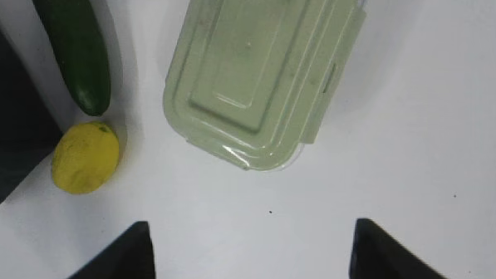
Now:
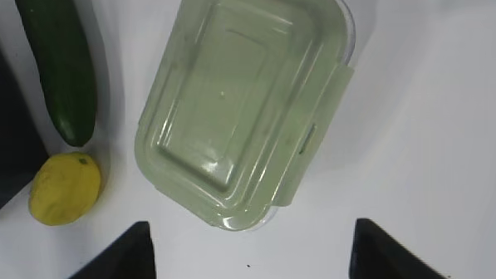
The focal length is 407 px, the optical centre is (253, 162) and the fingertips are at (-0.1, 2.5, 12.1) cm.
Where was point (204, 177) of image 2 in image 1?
[234, 123]
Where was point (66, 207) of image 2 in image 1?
[90, 174]
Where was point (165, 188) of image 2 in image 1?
[195, 139]
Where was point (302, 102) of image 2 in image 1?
[325, 44]
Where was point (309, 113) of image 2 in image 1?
[331, 54]
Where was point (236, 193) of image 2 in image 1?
[265, 135]
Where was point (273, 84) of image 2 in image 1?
[297, 30]
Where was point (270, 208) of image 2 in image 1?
[298, 145]
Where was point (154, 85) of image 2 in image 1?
[179, 42]
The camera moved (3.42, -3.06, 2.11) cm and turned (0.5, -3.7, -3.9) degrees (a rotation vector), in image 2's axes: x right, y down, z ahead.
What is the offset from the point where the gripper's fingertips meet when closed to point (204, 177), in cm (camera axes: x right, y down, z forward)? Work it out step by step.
Same point in image 1: (234, 123)
Lens distortion: small
With the camera's turn undone = (234, 123) rotated by (-0.5, 3.7, 3.9) degrees = (263, 126)
Parallax in x = 263 - 204 = 59 px
Pixels from centre = 263 - 253 = 10 px
Depth = (focal length × move right - pixels from centre × move ahead) / parallax = (407 × 3.42 - 10 × 2.11) / 59 = (1391.94 - 21.1) / 59 = 1370.84 / 59 = 23.2 cm
Right of the camera = (x - centre x) × depth / focal length = (204 - 253) × 23.2 / 407 = -2.8 cm
Down from the camera = (y - centre y) × depth / focal length = (177 - 162) × 23.2 / 407 = 0.9 cm
Offset = (right, down, depth) - fingertips = (-2.8, 0.9, 23.2) - (-0.1, 2.5, 12.1) = (-2.7, -1.6, 11.1) cm
Between the fingers? no
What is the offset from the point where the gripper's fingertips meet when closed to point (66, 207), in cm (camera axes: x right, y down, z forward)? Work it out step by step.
Same point in image 1: (90, 174)
Lens distortion: small
With the camera's turn undone = (90, 174) rotated by (-0.5, 3.7, 3.9) degrees = (119, 167)
Parallax in x = 119 - 66 = 53 px
Pixels from centre = 119 - 253 = -134 px
Depth = (focal length × move right - pixels from centre × move ahead) / parallax = (407 × 3.42 - (-134) × 2.11) / 53 = (1391.94 - (-282.74)) / 53 = 1674.68 / 53 = 31.6 cm
Right of the camera ≈ -14.3 cm
Down from the camera ≈ 3.4 cm
Offset = (right, down, depth) - fingertips = (-14.3, 3.4, 31.6) - (-0.1, 2.5, 12.1) = (-14.2, 0.9, 19.5) cm
Between the fingers? no
